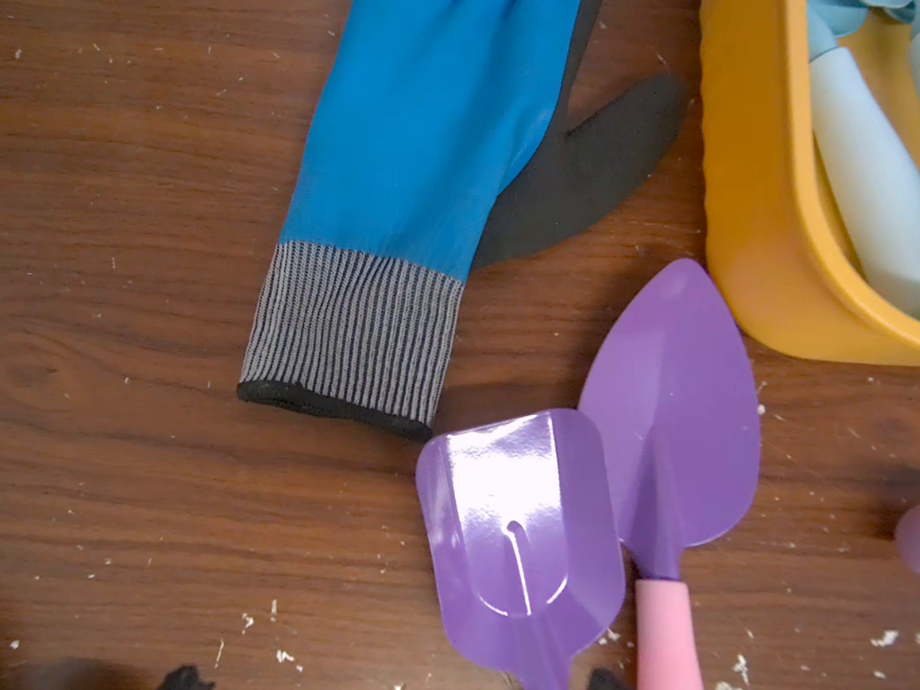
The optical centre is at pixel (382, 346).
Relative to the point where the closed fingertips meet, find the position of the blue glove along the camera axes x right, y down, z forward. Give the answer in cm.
(2.1, -15.7, 10.6)
